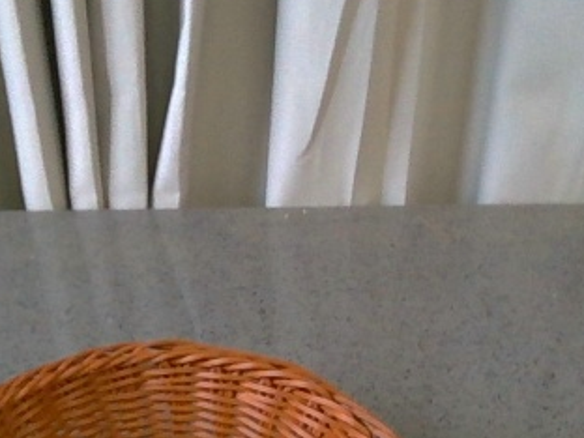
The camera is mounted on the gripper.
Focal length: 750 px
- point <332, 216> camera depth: 25.7 inches
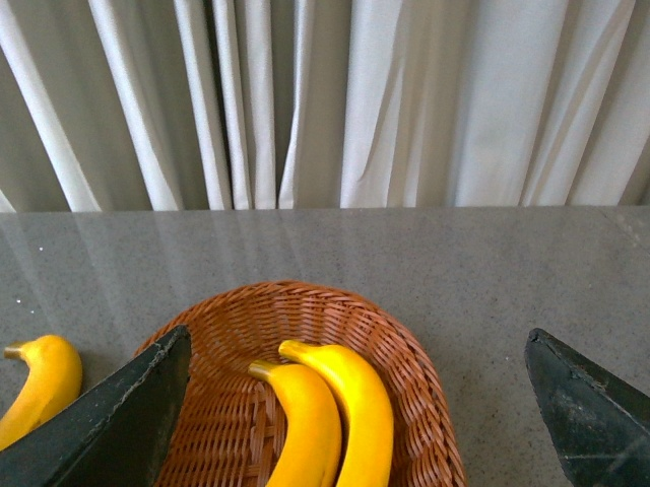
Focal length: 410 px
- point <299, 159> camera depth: 23.8 inches
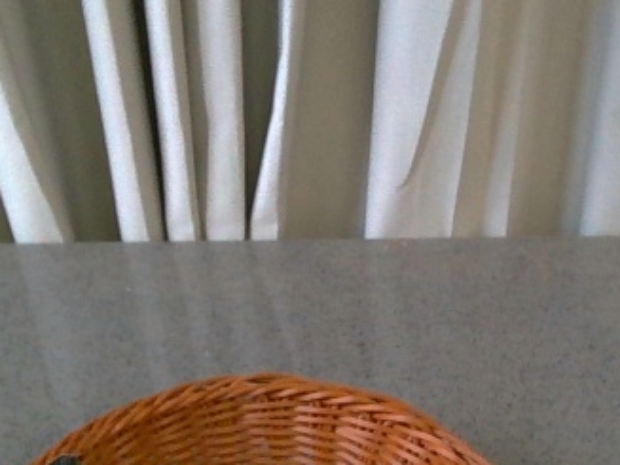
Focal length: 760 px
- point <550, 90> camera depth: 23.9 inches
